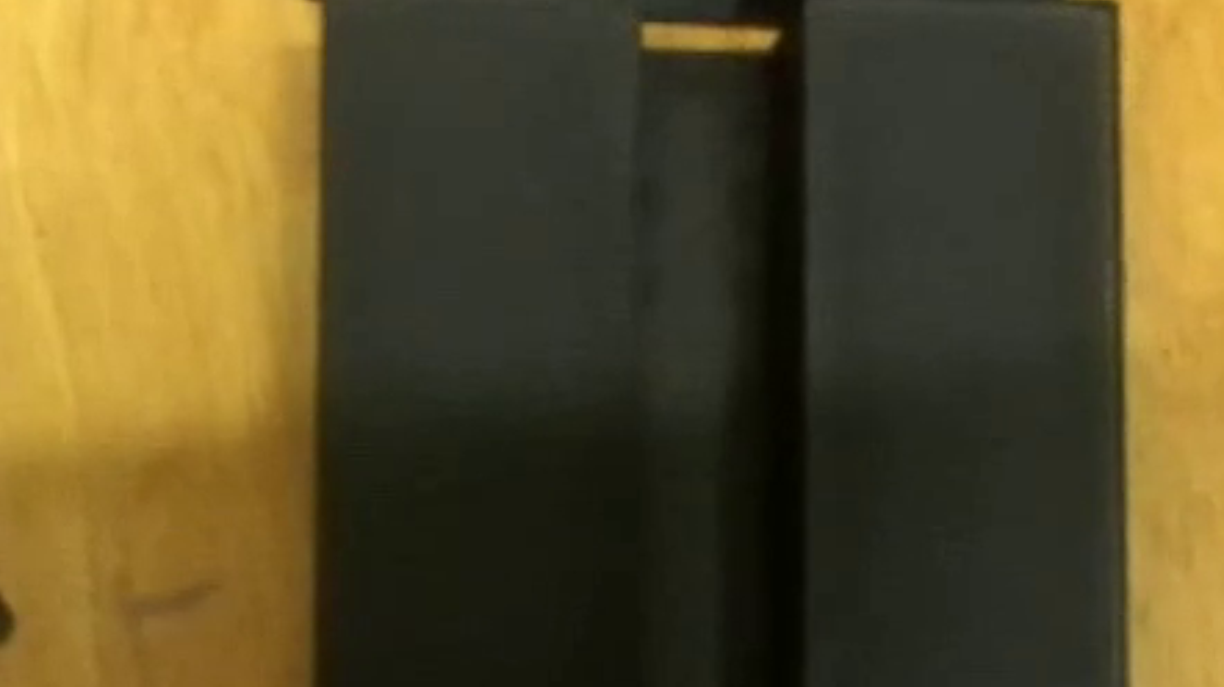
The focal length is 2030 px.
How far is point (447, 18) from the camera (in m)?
0.159
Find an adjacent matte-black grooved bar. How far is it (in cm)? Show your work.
Pixel: (480, 591)
Edges: (318, 645), (639, 649)
Size in pixels = √((639 − 318)² + (649 − 645)²) = 321 px
True size ≈ 2.5 cm
Depth = focal length × true size ÷ size in pixels = 2030 × 2.5 ÷ 321 = 15.8 cm
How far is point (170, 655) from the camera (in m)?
0.173
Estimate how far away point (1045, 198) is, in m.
0.160
